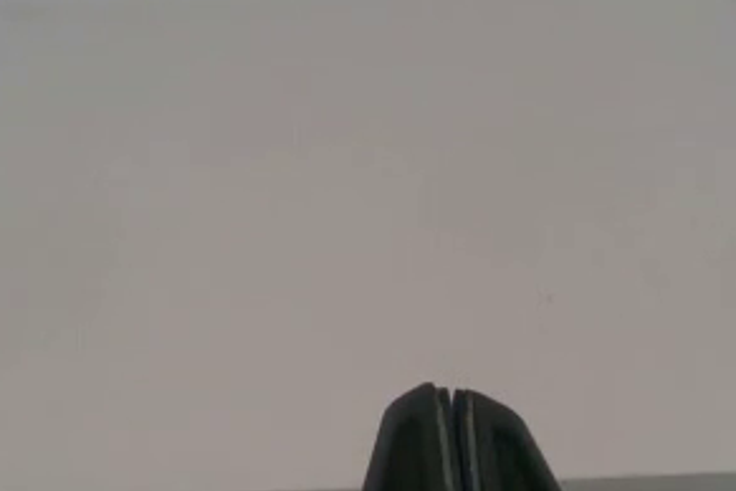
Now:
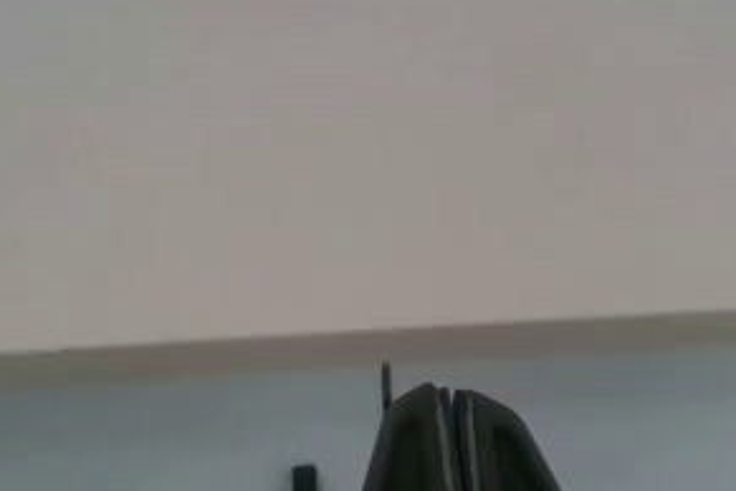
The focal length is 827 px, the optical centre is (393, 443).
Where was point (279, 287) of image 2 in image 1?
[289, 434]
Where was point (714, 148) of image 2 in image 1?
[665, 298]
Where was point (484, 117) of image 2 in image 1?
[467, 262]
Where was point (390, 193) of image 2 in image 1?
[384, 341]
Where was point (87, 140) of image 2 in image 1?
[122, 281]
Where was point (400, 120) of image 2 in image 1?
[395, 264]
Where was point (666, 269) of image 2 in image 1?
[616, 421]
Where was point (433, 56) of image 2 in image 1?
[425, 196]
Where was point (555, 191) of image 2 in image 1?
[525, 340]
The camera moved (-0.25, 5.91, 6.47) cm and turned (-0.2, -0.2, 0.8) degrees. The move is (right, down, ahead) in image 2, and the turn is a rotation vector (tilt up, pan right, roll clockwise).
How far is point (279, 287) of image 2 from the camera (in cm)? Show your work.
In image 1: (289, 434)
Lens distortion: small
Without the rotation = (289, 434) rotated by (0.2, 0.2, -0.8) degrees = (292, 433)
Parallax in y = 433 - 287 = 146 px
Pixels from centre = 433 - 443 = -10 px
Depth = (focal length * move down - pixels from centre * move ahead) / parallax = (827 * 5.91 - (-10) * 6.47) / 146 = (4887.57 - (-64.7)) / 146 = 4952.27 / 146 = 33.9 cm
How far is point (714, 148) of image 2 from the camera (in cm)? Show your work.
In image 1: (665, 298)
Lens distortion: small
Without the rotation = (665, 298) rotated by (0.2, 0.2, -0.8) degrees = (666, 291)
Parallax in y = 291 - 148 = 143 px
Pixels from centre = 291 - 443 = -152 px
Depth = (focal length * move down - pixels from centre * move ahead) / parallax = (827 * 5.91 - (-152) * 6.47) / 143 = (4887.57 - (-983.44)) / 143 = 5871.01 / 143 = 41.1 cm
